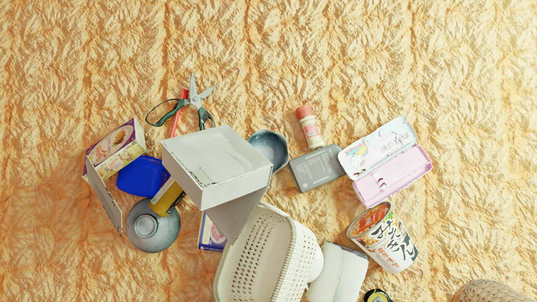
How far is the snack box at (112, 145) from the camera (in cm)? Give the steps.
Edge pixels: (93, 165), (143, 130)
Real size ≈ 14.4 cm
Size in pixels = sqrt((143 - 93)^2 + (165 - 130)^2) = 61 px
Focal length ≈ 380 px
Depth = focal length * real size / size in pixels = 380 * 14.4 / 61 = 89.7 cm
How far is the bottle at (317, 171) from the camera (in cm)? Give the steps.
Edge pixels: (290, 169), (342, 149)
Real size ≈ 13.2 cm
Size in pixels = sqrt((342 - 290)^2 + (169 - 149)^2) = 56 px
Depth = focal length * real size / size in pixels = 380 * 13.2 / 56 = 89.6 cm
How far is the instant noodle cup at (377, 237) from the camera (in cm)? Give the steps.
Edge pixels: (365, 211), (400, 272)
Real size ≈ 15.8 cm
Size in pixels = sqrt((400 - 365)^2 + (272 - 211)^2) = 70 px
Depth = focal length * real size / size in pixels = 380 * 15.8 / 70 = 85.8 cm
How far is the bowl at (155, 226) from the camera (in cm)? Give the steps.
Edge pixels: (150, 197), (150, 253)
Real size ≈ 13.3 cm
Size in pixels = 253 - 197 = 56 px
Depth = focal length * real size / size in pixels = 380 * 13.3 / 56 = 90.2 cm
